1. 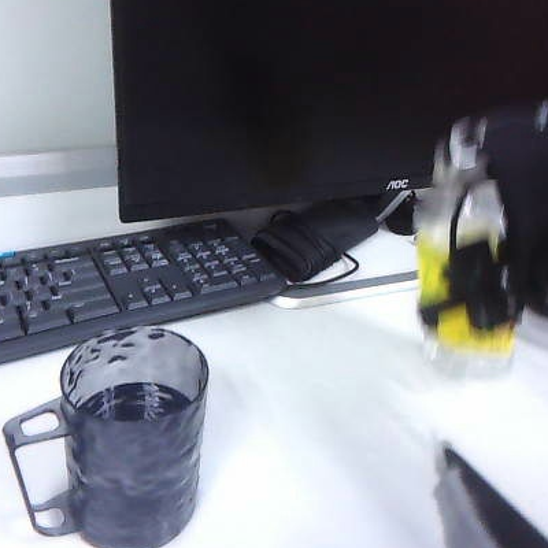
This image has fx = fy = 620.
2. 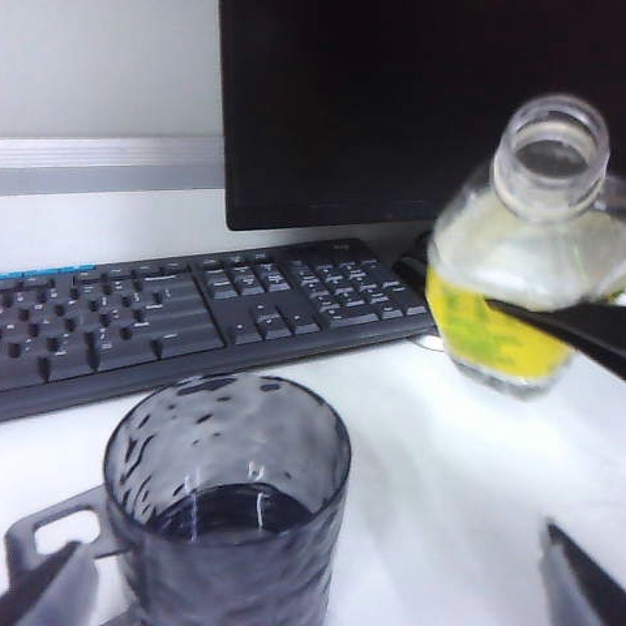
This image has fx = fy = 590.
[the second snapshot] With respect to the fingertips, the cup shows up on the left side of the frame.
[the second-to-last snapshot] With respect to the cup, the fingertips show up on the right side of the frame.
